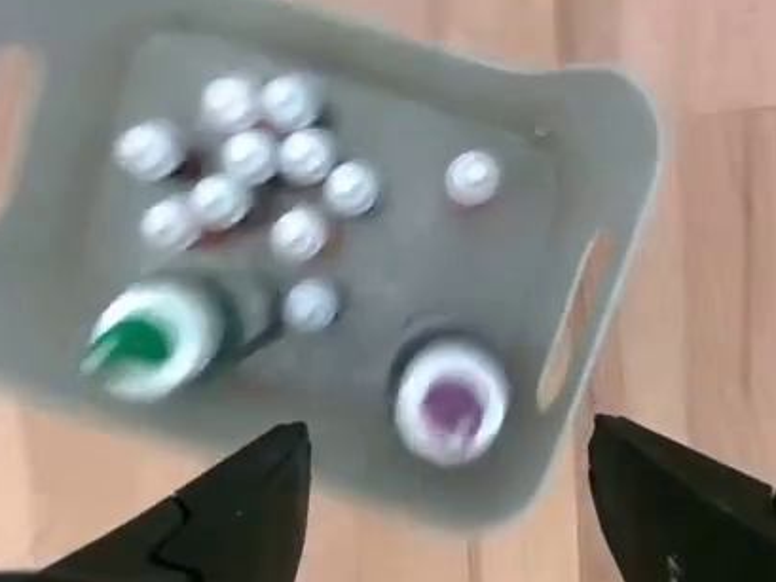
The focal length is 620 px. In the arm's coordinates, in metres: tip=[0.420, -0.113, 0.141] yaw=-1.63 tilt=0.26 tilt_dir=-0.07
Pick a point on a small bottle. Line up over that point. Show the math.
Small bottle: at (452, 385)
Spot straight below the gripper: (428, 384)
Error right in the image: about 0.006 m
Error up in the image: about -0.001 m
Image right, in the arm's axes = (cos(yaw), sin(yaw)) = (cos(-1.63), sin(-1.63)) = (-0.059, -0.998)
Image up, in the arm's axes = (-sin(yaw), cos(yaw)) = (0.998, -0.059)
Move = error right * image right + error up * image up = 0.006 * (-0.059, -0.998) + (-0.001) * (0.998, -0.059) = (-0.001, -0.006) m
Goal = tip + move = (0.420, -0.113) + (-0.001, -0.006) = (0.419, -0.119) m
Distance to move = sqrt((-0.001)^2 + (-0.006)^2) = 0.006 m
Lined up before moving (within 0.02 m)? 0.006 < 0.02, so yes
